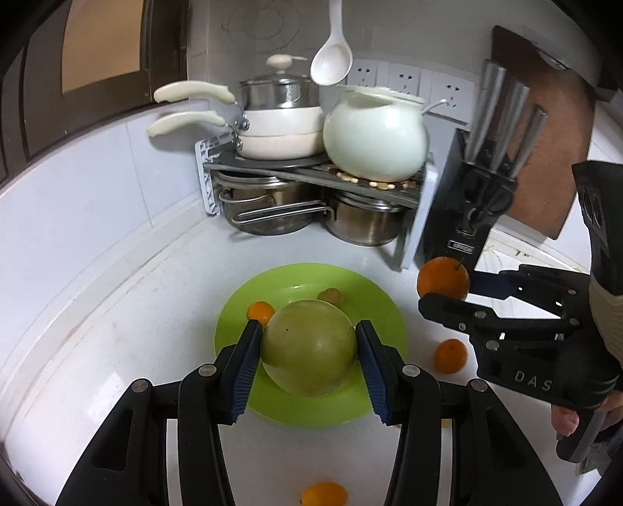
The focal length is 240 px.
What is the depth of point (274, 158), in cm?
35.2
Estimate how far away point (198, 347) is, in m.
0.25
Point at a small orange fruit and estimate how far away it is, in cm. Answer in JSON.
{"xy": [451, 355], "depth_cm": 21.8}
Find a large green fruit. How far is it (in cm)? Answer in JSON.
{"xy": [308, 354], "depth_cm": 9.3}
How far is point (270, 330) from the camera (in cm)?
10.3
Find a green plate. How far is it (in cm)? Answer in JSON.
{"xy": [284, 285], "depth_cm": 32.2}
